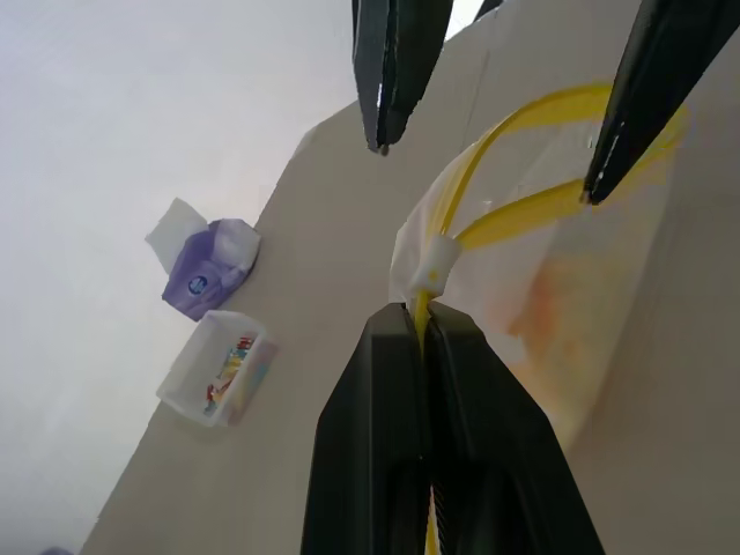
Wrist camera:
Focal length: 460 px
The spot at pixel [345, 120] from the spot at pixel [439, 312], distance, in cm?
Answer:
68.2 centimetres.
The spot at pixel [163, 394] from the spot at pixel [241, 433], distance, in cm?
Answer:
12.3 centimetres.
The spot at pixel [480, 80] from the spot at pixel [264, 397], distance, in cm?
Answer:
37.4 centimetres.
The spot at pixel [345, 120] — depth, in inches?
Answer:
28.1 inches.
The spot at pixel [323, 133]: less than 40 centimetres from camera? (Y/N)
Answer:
N.
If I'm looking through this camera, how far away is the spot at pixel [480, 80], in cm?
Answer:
45.7 centimetres.
